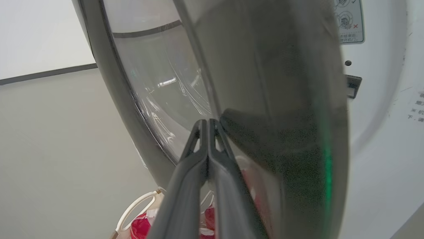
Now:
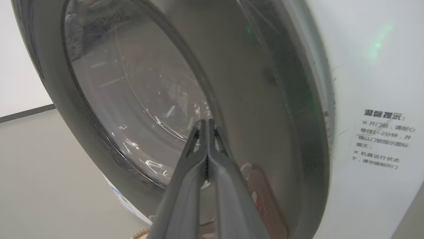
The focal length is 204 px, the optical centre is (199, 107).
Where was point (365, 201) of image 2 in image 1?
[410, 162]
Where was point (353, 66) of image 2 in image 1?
out of view
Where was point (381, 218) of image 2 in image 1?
out of view
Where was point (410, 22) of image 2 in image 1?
out of view
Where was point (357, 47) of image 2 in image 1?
out of view
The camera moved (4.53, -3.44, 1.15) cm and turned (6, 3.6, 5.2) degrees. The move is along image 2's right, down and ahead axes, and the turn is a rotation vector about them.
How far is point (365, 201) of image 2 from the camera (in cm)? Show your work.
In image 1: (410, 162)
Lens distortion: too large to triangulate
Estimated depth ≈ 19.3 cm
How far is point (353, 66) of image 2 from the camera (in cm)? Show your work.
In image 1: out of view, so can't triangulate
Estimated depth ≈ 14.8 cm
